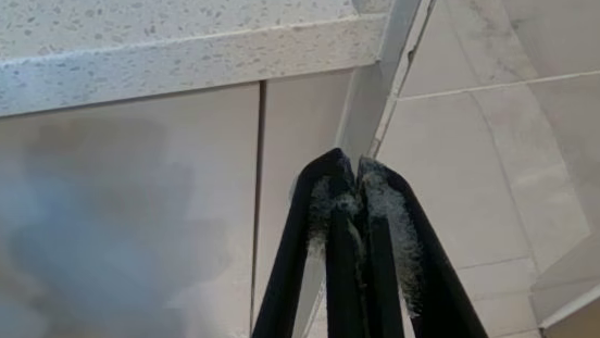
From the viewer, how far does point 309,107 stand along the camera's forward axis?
0.395 metres

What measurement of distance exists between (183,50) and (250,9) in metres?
0.034

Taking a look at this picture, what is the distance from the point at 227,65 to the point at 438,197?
0.213m

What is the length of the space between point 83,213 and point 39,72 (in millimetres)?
191

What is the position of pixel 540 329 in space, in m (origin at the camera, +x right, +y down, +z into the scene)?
(0.335, 0.224, 0.967)

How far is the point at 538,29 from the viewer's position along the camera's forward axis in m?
0.312

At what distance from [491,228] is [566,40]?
0.832 ft

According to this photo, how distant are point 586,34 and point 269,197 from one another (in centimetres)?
24.7

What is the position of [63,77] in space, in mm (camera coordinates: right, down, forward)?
(-101, -39, 301)

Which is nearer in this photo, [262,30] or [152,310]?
[262,30]

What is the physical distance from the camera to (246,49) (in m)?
0.309

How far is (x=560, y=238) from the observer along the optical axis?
61.0cm

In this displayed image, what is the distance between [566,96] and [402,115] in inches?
3.63

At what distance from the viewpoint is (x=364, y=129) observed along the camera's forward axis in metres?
0.386

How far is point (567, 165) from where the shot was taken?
18.33 inches

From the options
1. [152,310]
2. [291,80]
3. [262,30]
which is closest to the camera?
[262,30]

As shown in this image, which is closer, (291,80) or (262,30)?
(262,30)

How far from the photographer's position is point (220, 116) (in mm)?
386

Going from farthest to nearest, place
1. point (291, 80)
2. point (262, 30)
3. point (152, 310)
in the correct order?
point (152, 310) → point (291, 80) → point (262, 30)

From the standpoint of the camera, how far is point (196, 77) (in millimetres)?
317

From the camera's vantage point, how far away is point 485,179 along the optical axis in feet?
1.521

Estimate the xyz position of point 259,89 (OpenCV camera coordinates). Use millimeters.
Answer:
(-21, -41, 367)
